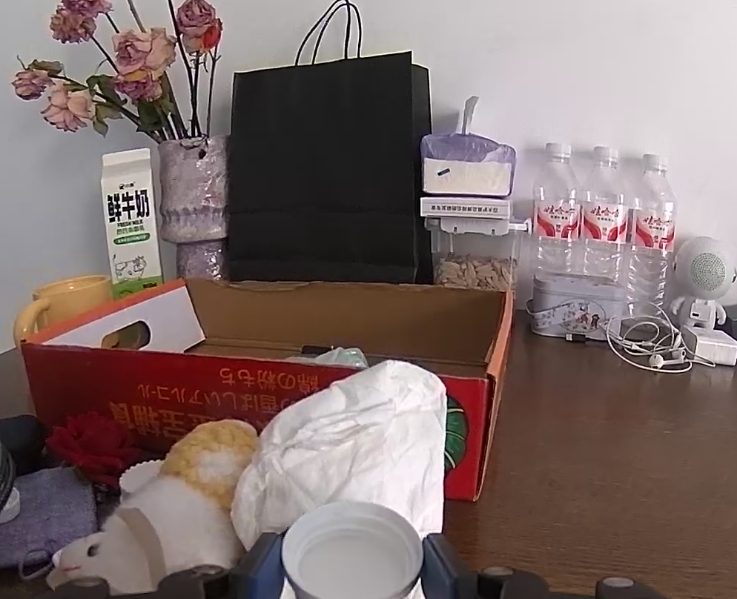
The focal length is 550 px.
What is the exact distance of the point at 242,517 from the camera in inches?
7.33

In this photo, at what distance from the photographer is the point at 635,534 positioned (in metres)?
0.240

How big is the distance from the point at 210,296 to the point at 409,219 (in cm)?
24.4

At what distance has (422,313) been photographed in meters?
0.490

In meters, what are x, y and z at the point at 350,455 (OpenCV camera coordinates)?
(-0.007, 0.058, 0.201)

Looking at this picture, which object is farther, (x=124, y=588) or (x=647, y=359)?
(x=647, y=359)

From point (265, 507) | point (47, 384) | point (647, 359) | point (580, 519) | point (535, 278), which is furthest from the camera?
point (535, 278)

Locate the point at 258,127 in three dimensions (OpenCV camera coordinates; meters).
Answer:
(-0.140, -0.231, 0.693)

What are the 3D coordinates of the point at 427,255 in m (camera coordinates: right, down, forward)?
(0.071, -0.055, 0.672)

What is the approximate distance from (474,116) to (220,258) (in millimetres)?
392

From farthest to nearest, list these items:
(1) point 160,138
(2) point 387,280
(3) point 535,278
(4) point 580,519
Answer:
(1) point 160,138 > (2) point 387,280 > (3) point 535,278 > (4) point 580,519

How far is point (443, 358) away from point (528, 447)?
0.165 m

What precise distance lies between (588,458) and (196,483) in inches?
9.54

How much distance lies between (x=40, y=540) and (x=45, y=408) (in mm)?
153

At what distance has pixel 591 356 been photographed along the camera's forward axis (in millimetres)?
531

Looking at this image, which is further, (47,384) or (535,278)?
(535,278)

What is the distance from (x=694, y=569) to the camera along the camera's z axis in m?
0.208

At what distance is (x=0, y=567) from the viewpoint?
19.9cm

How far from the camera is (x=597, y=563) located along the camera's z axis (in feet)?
0.725

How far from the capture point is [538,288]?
60.2 centimetres

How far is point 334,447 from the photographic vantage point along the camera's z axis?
20.0 cm

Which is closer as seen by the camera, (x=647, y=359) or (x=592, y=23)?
(x=647, y=359)

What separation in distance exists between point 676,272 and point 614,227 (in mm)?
102
